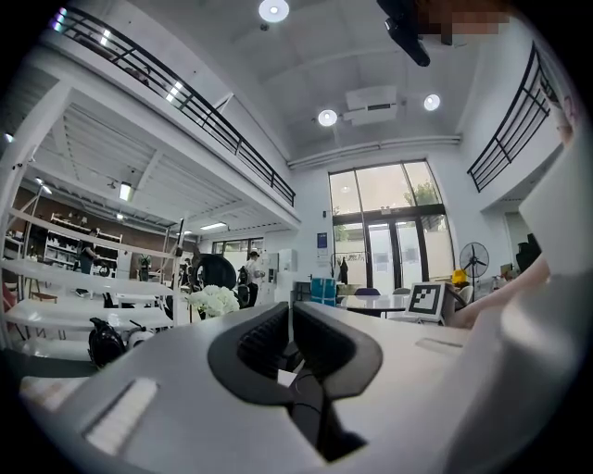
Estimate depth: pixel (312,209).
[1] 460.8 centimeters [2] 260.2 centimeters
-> 1
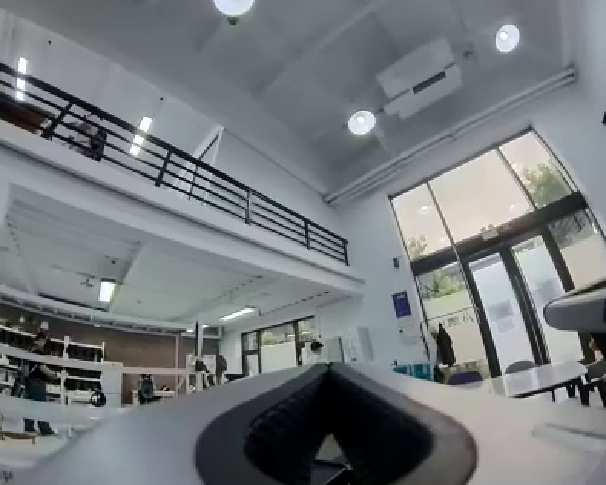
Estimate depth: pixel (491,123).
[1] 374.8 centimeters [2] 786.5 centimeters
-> 1
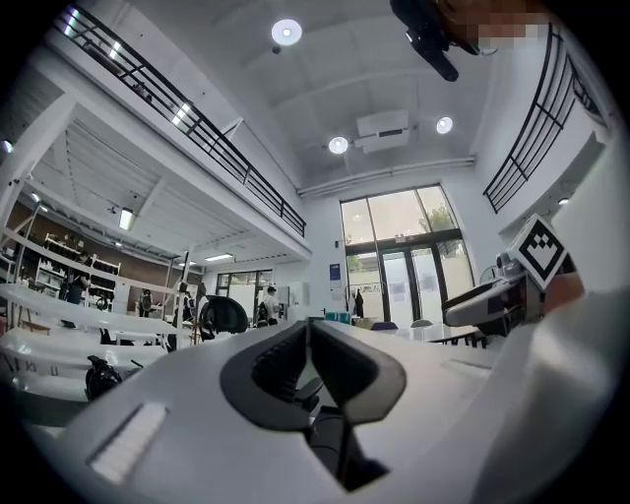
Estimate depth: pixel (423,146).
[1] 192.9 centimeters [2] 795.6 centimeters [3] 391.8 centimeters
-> 3
